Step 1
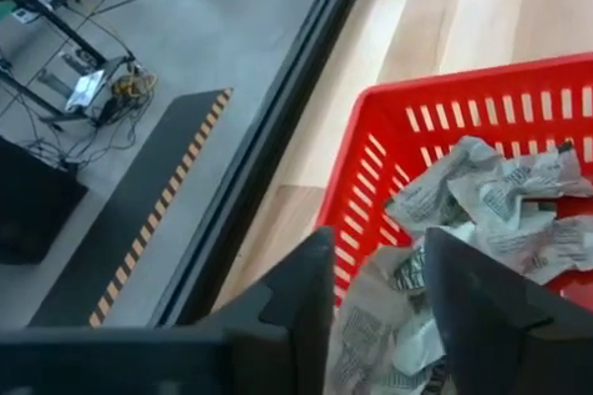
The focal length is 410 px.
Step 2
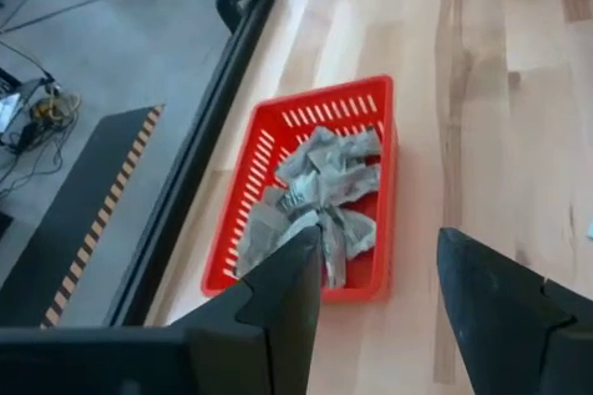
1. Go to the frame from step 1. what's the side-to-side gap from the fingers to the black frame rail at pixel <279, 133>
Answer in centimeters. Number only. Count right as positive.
-5.4
